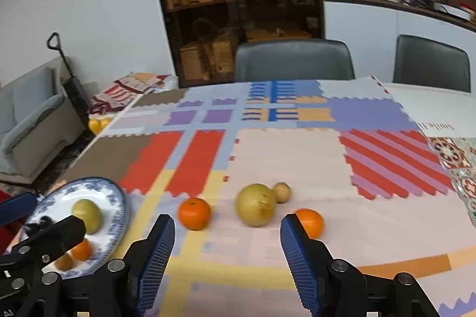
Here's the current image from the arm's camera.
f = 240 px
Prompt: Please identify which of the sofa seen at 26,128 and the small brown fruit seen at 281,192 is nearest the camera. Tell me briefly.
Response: Looks like the small brown fruit.

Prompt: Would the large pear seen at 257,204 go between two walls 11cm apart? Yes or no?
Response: Yes

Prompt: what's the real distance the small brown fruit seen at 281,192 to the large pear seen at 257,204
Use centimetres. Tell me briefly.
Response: Around 5.0cm.

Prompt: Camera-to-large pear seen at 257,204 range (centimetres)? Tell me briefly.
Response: 25.6cm.

